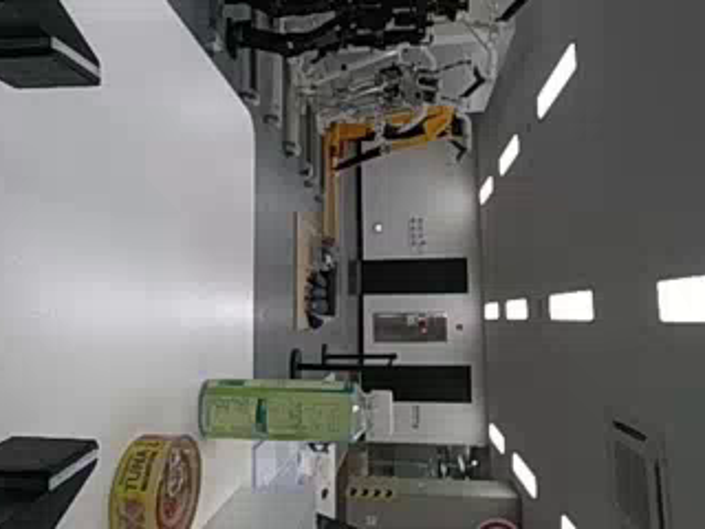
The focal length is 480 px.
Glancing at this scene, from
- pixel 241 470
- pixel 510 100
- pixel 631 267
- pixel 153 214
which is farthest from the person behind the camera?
pixel 510 100

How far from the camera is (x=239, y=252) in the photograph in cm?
57.9

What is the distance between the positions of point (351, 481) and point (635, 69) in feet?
23.27

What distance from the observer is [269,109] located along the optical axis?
3.48 meters

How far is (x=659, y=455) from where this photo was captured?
331.2 cm

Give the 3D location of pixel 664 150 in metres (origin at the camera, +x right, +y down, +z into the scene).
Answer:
(2.060, -0.755, 3.227)

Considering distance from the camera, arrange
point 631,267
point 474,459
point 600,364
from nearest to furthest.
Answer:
point 631,267
point 600,364
point 474,459

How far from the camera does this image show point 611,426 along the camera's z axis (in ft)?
13.22

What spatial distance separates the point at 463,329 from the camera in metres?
10.45

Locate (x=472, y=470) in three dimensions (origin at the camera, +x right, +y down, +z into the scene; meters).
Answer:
(2.528, 4.371, 10.199)

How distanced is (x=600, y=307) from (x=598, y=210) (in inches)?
34.12

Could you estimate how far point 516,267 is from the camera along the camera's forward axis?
7502 millimetres

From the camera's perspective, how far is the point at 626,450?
3770 millimetres

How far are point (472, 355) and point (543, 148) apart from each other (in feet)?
18.16

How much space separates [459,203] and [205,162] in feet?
34.82

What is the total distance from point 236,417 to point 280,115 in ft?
11.51

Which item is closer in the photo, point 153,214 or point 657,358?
point 153,214

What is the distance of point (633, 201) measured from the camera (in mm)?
3663

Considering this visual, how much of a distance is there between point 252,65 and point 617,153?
2.94 m

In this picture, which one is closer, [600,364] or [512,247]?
[600,364]

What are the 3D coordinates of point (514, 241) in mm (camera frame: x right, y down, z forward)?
(2524, -365, 7585)

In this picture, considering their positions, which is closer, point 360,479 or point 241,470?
point 241,470

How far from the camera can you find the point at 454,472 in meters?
10.25
